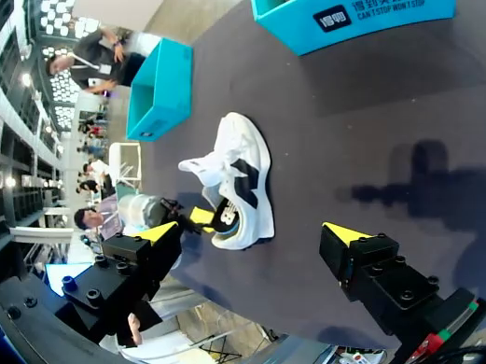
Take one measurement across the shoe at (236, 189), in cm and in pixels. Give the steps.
True size ≈ 22.1 cm
Edges: (215, 141), (259, 238)
Apparent size = √((259 - 215)² + (238 - 141)²) = 107 px
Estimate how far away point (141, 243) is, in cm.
7.1
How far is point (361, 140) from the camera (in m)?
0.286
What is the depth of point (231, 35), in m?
0.518
